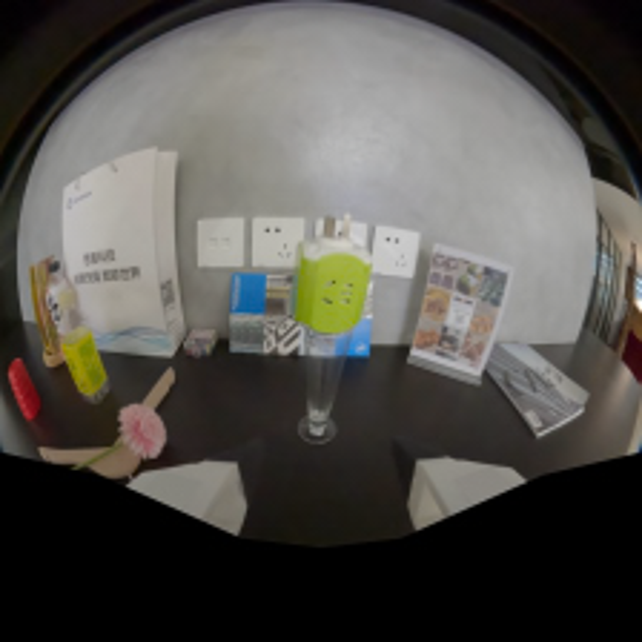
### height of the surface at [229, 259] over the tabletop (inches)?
6.2

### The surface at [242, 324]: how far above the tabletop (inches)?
2.0

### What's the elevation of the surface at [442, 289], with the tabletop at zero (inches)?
5.5

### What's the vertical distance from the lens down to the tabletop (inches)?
9.4

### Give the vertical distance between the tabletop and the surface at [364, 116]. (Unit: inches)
17.1

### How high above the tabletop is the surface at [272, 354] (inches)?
0.0

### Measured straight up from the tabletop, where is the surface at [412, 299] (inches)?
3.9

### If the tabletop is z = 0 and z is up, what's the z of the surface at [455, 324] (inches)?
3.5

